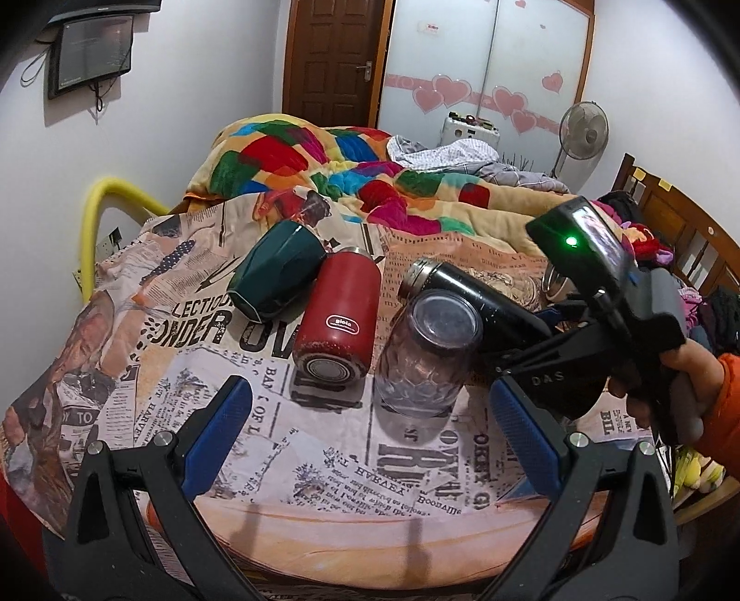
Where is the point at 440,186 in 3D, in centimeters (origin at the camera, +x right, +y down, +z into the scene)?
(18.8, -30.3, 71.1)

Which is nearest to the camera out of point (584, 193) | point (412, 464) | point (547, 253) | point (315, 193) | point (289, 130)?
point (547, 253)

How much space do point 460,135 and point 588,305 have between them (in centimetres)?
176.1

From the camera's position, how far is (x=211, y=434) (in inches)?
2.86

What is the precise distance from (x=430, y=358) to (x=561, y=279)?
22.4 cm

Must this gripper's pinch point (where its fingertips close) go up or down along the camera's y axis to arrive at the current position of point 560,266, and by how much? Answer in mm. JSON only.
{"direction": "up", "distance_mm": 52}

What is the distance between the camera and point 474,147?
0.870 m

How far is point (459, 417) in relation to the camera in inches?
8.33

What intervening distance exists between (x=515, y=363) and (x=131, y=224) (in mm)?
1473

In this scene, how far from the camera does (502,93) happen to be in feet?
4.823

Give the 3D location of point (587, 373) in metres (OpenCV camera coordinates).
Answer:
(0.120, 0.042, 0.119)

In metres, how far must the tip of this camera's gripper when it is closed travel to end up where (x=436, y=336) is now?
0.056

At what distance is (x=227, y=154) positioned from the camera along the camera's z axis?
602 mm

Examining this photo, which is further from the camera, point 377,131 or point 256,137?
point 377,131

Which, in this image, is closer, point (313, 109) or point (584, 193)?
point (584, 193)

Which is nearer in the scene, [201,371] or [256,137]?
[201,371]

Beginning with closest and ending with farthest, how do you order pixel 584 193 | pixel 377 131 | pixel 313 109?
1. pixel 377 131
2. pixel 584 193
3. pixel 313 109

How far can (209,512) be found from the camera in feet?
0.441

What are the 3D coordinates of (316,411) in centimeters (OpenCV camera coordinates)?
(-4.2, 8.8, 20.7)

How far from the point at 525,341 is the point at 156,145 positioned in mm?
1587

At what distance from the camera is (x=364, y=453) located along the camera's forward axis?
0.612 feet

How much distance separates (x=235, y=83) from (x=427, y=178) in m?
1.783

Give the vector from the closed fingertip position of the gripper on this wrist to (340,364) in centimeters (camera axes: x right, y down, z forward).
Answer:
(-2.1, 1.2, 6.5)

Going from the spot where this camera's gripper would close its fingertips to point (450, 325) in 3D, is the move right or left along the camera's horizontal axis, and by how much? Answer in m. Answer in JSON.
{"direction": "right", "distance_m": 0.051}

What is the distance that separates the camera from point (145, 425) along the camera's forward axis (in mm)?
184

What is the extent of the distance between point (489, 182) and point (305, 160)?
51.0 centimetres

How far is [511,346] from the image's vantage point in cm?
20.3
